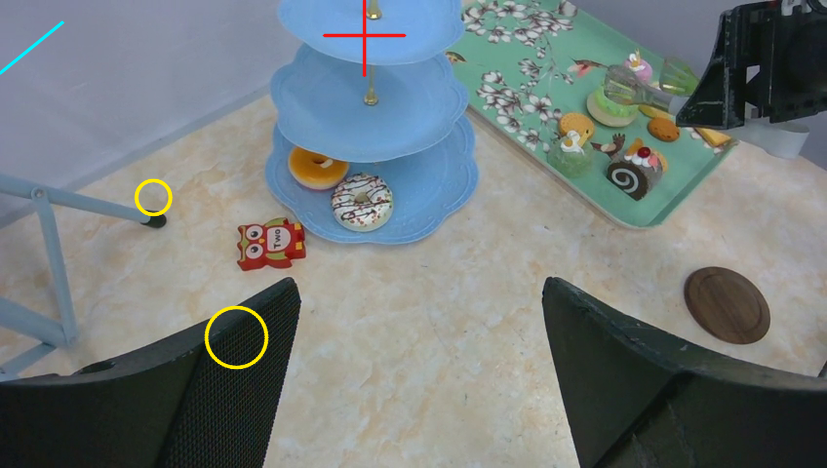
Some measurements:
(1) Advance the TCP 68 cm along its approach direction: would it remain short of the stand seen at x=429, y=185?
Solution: No.
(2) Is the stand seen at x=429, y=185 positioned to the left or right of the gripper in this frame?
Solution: Right.
